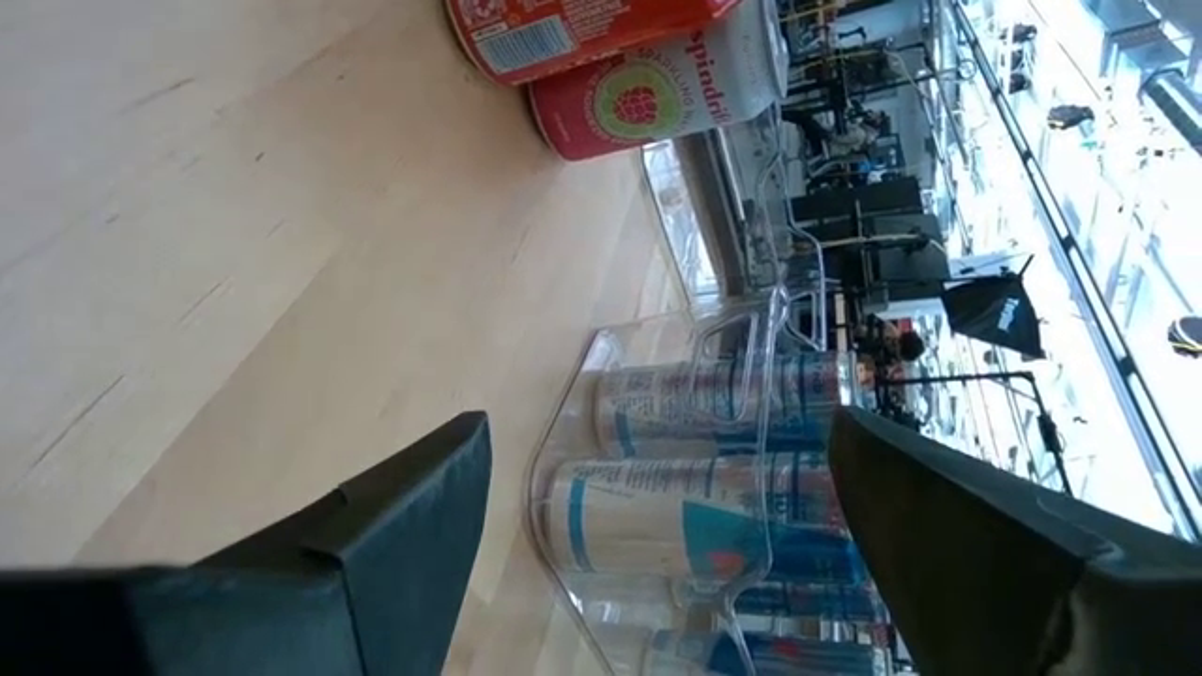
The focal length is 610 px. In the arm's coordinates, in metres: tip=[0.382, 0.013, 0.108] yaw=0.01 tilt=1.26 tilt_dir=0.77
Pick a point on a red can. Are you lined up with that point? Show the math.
Red can: at (528, 38)
Spot straight below the gripper: (222, 468)
Offset right in the picture ~ 0.061 m
Offset up in the picture ~ 0.181 m
Picture right, in the arm's axes = (cos(yaw), sin(yaw)) = (cos(0.01), sin(0.01)) = (1.000, 0.010)
Picture up, in the arm's axes = (-sin(yaw), cos(yaw)) = (-0.010, 1.000)
Move = offset right * picture right + offset up * picture up = 0.061 * (1.000, 0.010) + 0.181 * (-0.010, 1.000) = (0.059, 0.182) m
New position = tip + move = (0.382, 0.013) + (0.059, 0.182) = (0.441, 0.195) m
Distance to move = sqrt(0.059**2 + 0.182**2) = 0.191 m
Lined up (within 0.02 m)? 0.191 >= 0.02, so no
